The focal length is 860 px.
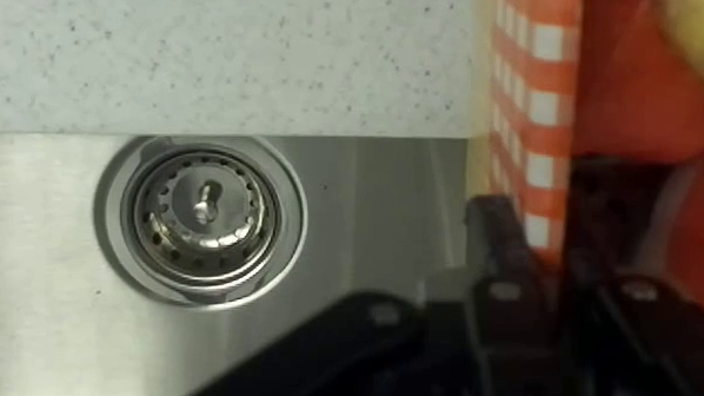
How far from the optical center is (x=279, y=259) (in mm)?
521

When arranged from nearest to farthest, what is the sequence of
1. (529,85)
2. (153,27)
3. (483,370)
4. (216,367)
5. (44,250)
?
(483,370) < (529,85) < (153,27) < (44,250) < (216,367)

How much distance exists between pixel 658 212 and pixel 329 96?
14.0 cm

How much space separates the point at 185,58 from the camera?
1.006ft

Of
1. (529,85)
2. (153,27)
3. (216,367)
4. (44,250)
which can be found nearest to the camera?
(529,85)

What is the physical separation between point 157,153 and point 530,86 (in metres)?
0.38

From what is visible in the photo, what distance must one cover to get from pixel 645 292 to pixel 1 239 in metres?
0.44

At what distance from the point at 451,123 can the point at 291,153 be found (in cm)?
18.6

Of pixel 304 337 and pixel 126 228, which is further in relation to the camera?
pixel 126 228

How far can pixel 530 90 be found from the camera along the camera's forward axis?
0.451ft

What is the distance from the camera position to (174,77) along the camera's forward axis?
1.014 ft

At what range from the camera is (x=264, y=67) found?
0.31m

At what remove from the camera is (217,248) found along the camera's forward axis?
0.53 m

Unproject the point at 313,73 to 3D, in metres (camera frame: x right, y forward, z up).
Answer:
(-0.014, 0.311, 0.045)

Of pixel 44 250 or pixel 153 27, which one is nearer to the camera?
pixel 153 27

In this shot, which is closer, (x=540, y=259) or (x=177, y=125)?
(x=540, y=259)

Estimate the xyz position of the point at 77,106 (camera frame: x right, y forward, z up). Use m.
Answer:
(-0.099, 0.312, 0.033)

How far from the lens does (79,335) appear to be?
0.53m

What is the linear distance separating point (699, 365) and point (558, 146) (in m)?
0.05

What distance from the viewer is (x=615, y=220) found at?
229 millimetres

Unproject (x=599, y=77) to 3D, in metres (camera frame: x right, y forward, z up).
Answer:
(0.053, 0.181, 0.026)

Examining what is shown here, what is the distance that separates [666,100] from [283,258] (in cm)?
36.3

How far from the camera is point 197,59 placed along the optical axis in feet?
1.01
